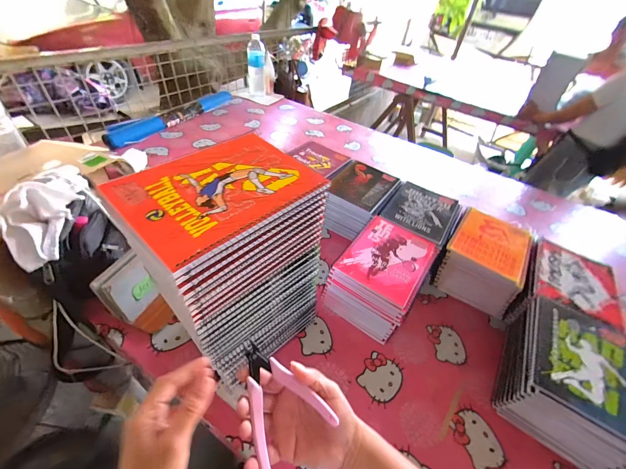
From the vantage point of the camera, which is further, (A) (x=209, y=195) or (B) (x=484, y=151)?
(B) (x=484, y=151)

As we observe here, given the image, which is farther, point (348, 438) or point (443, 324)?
point (443, 324)

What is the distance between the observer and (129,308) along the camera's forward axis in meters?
0.498

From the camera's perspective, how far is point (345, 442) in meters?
0.287

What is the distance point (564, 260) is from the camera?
61.7 cm

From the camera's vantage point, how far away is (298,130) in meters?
1.191

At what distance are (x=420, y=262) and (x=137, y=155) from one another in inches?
33.70

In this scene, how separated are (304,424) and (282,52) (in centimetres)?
176.7

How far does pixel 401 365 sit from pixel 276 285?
0.323 m

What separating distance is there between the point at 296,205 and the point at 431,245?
1.367 feet

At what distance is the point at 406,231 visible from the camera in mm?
627

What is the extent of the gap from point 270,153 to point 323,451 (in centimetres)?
34.4

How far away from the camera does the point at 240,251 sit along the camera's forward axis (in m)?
0.275

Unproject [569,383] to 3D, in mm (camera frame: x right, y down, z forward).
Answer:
(394, 228, 420)

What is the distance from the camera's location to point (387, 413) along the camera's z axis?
469 millimetres

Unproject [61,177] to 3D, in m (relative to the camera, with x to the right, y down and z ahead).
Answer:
(-0.467, -0.106, 0.524)

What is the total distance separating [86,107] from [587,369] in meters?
1.675

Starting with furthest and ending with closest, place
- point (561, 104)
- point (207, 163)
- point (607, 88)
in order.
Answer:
1. point (561, 104)
2. point (607, 88)
3. point (207, 163)

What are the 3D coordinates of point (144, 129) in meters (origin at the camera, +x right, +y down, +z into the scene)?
(-0.602, -0.376, 1.006)

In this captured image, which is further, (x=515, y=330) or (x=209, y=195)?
(x=515, y=330)

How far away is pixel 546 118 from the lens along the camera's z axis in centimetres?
166.3

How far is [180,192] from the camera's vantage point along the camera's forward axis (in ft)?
0.956

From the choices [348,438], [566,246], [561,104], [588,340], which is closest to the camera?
[348,438]
